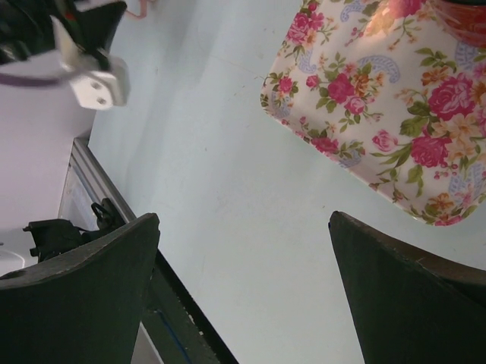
In inches, what are the coordinates of the glossy red cup in a camera-aligned frame (x right, y down, z forward) whose origin is the gripper's fingertip point?

4.7, -4.2, 0.4

